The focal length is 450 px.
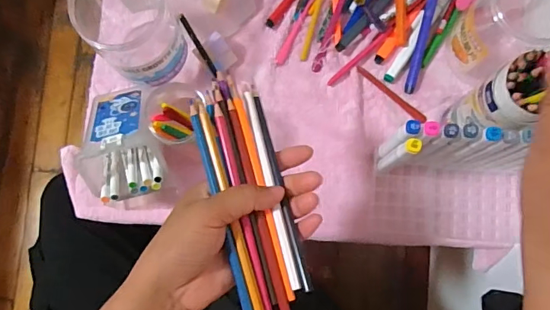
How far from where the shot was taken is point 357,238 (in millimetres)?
552

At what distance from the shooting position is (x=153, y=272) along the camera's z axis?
1.004 feet

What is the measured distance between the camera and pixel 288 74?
1.977ft

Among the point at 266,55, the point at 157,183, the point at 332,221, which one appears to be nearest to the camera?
the point at 157,183

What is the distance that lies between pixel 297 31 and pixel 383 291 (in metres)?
0.698

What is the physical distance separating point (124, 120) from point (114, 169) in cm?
5.9

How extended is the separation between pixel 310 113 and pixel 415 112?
139 mm

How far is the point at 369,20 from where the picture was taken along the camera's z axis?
60.0 cm

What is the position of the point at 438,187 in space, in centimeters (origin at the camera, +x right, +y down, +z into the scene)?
(20.6, 4.2, 55.8)

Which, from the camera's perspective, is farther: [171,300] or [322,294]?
[322,294]

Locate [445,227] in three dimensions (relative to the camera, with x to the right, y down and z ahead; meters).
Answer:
(0.215, 0.093, 0.557)

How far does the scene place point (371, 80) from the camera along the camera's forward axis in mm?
604

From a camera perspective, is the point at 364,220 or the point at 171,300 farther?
the point at 364,220

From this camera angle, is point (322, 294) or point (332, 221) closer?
point (332, 221)

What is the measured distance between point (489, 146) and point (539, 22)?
0.730 ft

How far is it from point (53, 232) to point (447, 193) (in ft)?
1.708

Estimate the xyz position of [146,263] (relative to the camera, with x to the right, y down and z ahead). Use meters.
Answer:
(-0.091, 0.078, 0.310)

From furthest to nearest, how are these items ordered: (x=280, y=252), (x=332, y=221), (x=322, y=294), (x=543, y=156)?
(x=322, y=294)
(x=332, y=221)
(x=280, y=252)
(x=543, y=156)

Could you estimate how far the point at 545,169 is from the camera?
29.3 cm

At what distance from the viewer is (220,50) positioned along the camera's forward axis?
58.3 centimetres

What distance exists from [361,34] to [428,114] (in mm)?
138

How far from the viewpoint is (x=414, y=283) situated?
1069 millimetres

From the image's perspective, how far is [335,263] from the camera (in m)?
1.023
